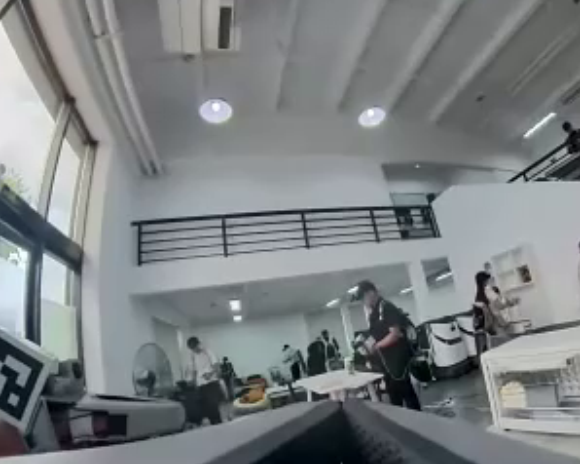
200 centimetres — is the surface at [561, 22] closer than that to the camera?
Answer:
No.
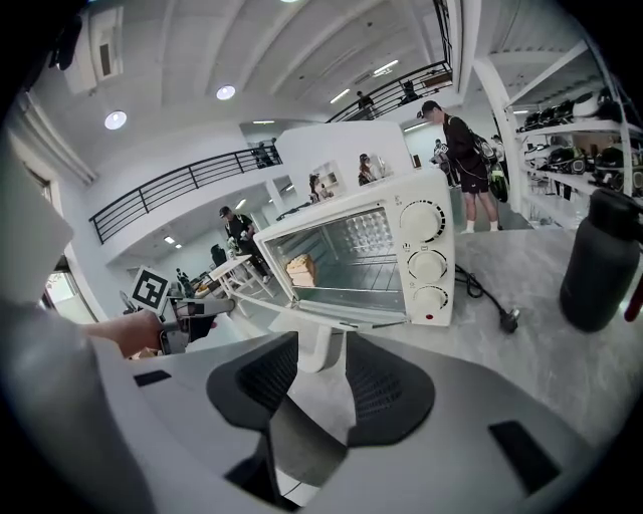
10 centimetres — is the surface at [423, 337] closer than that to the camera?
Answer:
No.
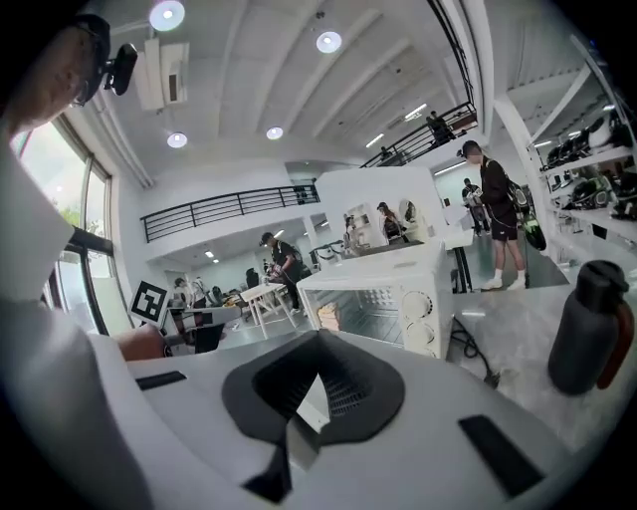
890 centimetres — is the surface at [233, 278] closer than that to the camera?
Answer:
Yes.
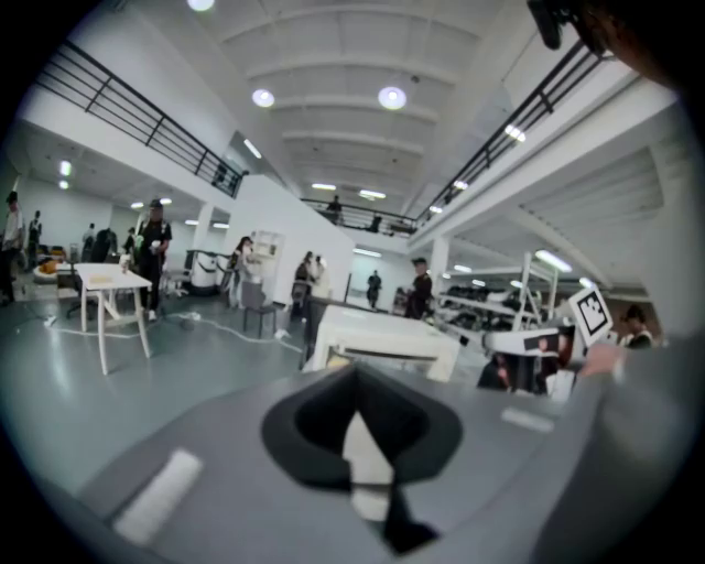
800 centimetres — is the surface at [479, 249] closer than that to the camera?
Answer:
Yes.
